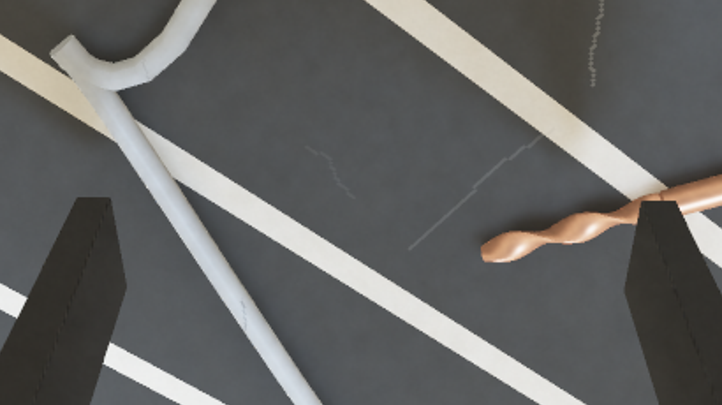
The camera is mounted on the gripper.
what's the forward distance to the drill bit from the fingertips along the approach axis
In cm, please.
2.3 centimeters.

How far do I shift left or right to line up with the drill bit? In cm, please.
Right 5.7 centimeters.

Is the surface at (27, 94) on the gripper's right or left side?
Left.

Determine the axial distance between the fingertips and the surface at (27, 94). In cm, please.
2.7 centimeters.

